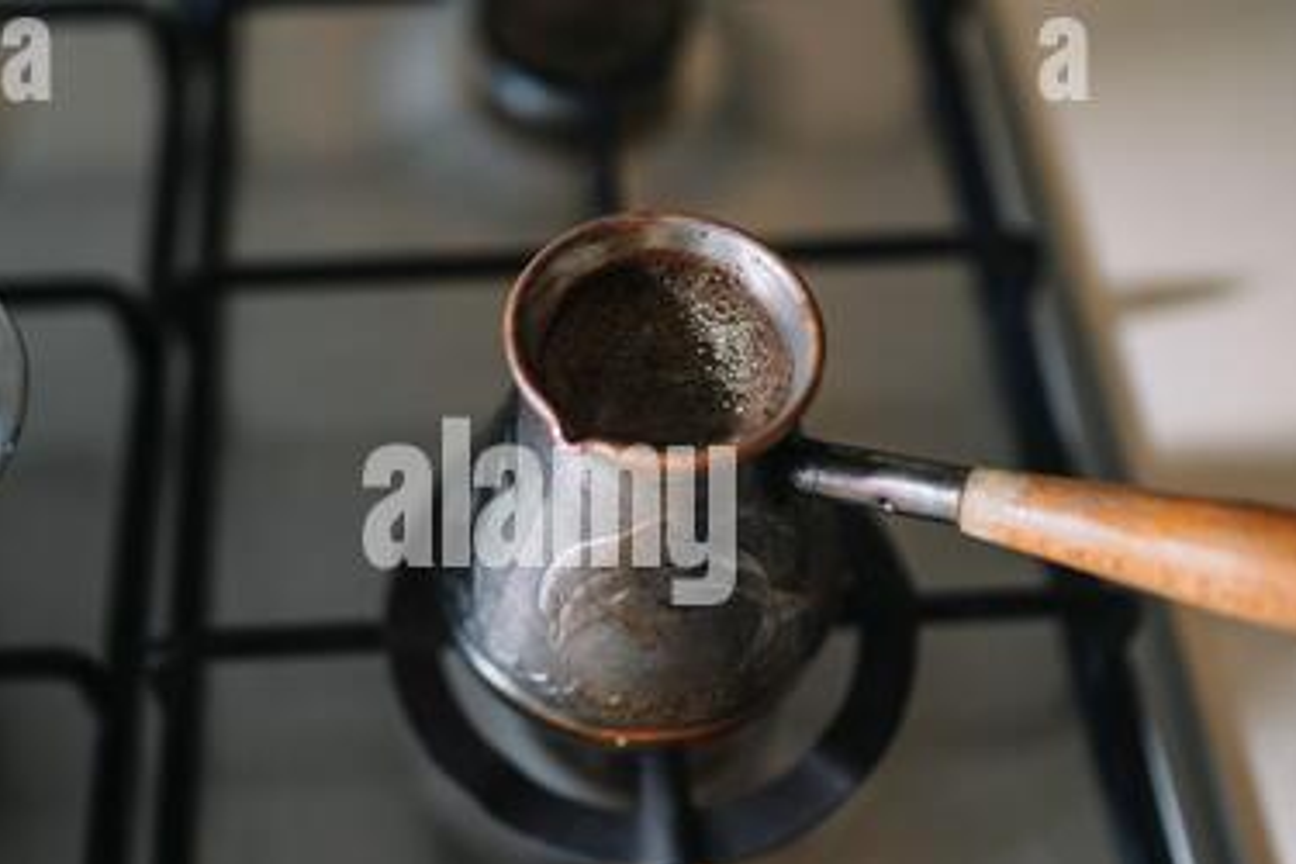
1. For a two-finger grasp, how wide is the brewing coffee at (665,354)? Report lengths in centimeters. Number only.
5.5
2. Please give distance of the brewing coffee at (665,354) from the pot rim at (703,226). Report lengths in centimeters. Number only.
3.2
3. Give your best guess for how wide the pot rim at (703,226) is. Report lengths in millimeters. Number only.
70
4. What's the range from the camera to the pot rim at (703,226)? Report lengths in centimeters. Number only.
58.7
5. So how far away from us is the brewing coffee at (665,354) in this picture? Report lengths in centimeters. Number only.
60.3
